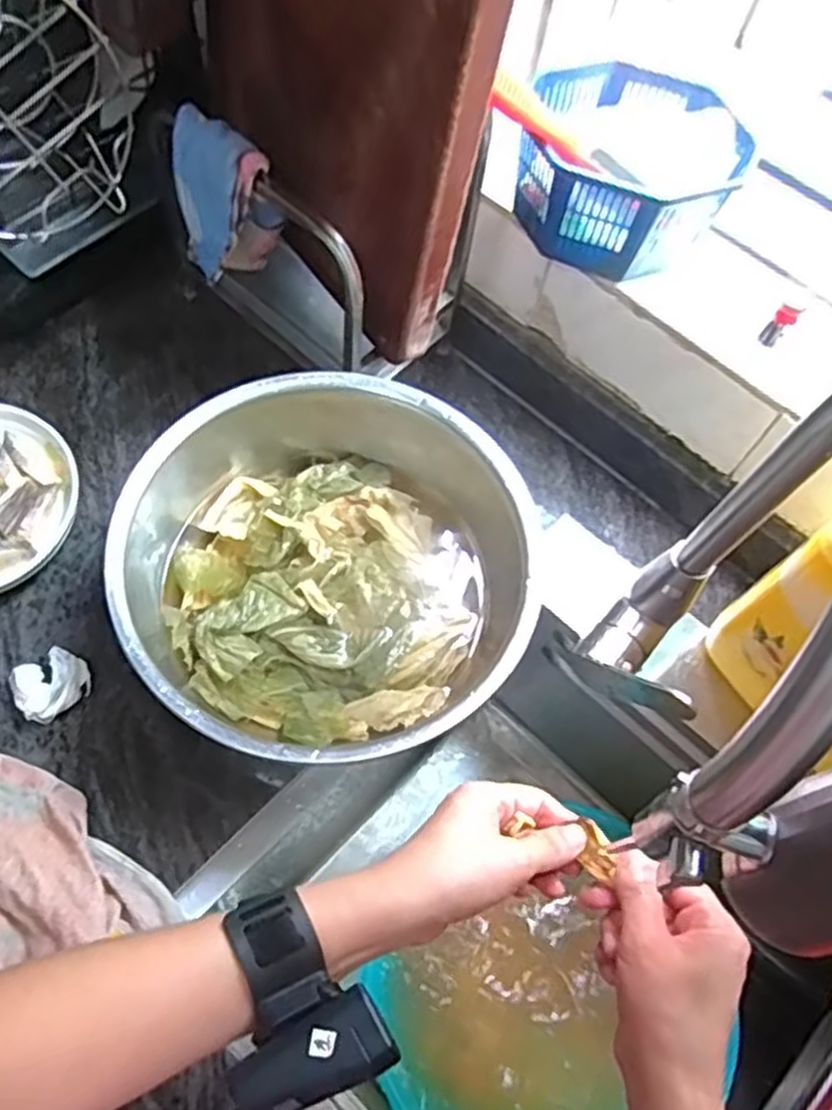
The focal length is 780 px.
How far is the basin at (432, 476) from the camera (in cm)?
55.9
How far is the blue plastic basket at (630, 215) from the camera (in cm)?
53.3
